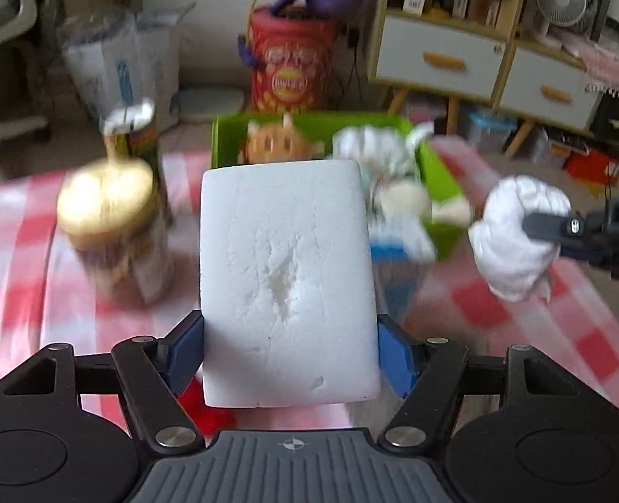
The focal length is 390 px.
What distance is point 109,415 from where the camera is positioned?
0.817ft

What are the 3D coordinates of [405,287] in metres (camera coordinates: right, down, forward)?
(0.068, 0.026, 0.272)

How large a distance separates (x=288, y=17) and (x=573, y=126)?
958mm

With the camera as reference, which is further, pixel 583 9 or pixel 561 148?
pixel 561 148

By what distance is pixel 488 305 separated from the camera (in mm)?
355

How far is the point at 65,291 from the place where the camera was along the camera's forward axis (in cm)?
31.6

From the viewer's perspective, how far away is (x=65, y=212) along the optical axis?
0.802ft

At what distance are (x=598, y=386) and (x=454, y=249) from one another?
0.726 feet

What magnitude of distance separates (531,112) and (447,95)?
0.276 metres

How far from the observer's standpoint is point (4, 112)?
3.602 ft

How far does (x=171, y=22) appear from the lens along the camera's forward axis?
933 millimetres

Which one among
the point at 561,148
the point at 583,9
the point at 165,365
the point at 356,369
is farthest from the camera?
the point at 561,148

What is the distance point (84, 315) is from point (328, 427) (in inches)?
9.01

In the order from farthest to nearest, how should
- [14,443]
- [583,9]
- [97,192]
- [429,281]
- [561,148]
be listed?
[561,148]
[583,9]
[429,281]
[97,192]
[14,443]

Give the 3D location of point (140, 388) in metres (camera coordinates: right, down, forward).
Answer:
(-0.036, 0.030, 0.074)

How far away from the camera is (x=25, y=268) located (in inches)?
12.86

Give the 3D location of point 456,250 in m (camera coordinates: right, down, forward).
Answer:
(0.160, 0.001, 0.404)

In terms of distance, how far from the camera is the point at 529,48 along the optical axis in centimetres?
86.4

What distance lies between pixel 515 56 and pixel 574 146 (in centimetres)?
41.2

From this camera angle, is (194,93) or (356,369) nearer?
(356,369)

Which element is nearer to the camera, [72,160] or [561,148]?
[72,160]

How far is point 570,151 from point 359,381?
4.606 ft

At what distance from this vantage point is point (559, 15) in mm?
852
